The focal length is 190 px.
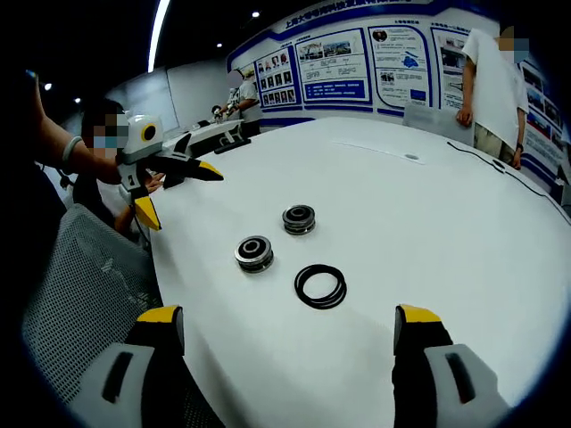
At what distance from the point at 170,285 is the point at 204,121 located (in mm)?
3207

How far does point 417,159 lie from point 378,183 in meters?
0.224

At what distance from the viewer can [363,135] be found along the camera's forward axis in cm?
61.4

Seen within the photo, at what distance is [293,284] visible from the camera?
0.177 m

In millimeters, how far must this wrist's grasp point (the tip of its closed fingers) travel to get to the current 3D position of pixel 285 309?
36

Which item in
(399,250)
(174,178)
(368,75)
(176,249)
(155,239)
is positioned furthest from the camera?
(368,75)

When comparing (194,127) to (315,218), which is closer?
(315,218)

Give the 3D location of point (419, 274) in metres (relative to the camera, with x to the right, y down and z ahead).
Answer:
(0.136, 0.055, 0.156)

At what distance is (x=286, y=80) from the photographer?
238.6 cm

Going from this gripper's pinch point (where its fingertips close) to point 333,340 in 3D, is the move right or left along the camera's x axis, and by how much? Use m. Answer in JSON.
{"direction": "right", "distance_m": 0.031}

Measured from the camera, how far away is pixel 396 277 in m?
0.161

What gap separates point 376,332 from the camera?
0.123 meters

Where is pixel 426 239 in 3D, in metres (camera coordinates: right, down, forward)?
(0.171, 0.023, 0.191)

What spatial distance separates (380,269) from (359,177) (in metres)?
0.216

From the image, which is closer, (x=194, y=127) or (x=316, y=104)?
(x=316, y=104)

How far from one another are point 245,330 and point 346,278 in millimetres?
106

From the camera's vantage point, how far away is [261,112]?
7.125 feet

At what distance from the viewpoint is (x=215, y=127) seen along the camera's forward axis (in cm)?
182.3

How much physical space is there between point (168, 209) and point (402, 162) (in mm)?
554

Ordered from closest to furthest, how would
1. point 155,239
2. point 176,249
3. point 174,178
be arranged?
point 176,249 → point 155,239 → point 174,178

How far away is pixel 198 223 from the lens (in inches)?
11.31

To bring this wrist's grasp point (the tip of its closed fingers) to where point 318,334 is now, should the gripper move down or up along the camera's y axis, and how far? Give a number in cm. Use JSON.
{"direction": "down", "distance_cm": 3.0}

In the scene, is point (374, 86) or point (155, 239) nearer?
point (155, 239)

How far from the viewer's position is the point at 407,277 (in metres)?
0.157

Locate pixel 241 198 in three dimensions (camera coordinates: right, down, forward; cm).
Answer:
(-8.6, -4.1, 33.2)

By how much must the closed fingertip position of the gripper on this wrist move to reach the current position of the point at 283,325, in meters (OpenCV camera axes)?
(-0.009, 0.027, 0.017)

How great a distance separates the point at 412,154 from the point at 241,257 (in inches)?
20.22
